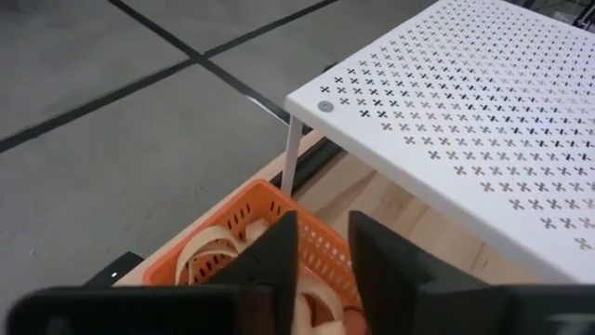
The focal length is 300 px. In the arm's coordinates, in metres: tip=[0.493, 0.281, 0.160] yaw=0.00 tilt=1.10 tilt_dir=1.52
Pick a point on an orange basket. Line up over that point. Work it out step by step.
Orange basket: at (247, 219)
Spot straight below the gripper: (318, 256)
Offset right in the image ≈ -0.043 m
Offset up in the image ≈ 0.081 m
Image right, in the arm's axes = (cos(yaw), sin(yaw)) = (cos(0.00), sin(0.00)) = (1.000, 0.000)
Image up, in the arm's axes = (-sin(yaw), cos(yaw)) = (0.000, 1.000)
Move = offset right · image right + offset up · image up = -0.043 · (1.000, 0.000) + 0.081 · (0.000, 1.000) = (-0.043, 0.081) m
Goal = tip + move = (0.493, 0.281) + (-0.043, 0.081) = (0.450, 0.362) m
Length of the move = √((-0.043)² + 0.081²) = 0.092 m
Lined up before moving (within 0.02 m)? 0.092 ≥ 0.02, so no
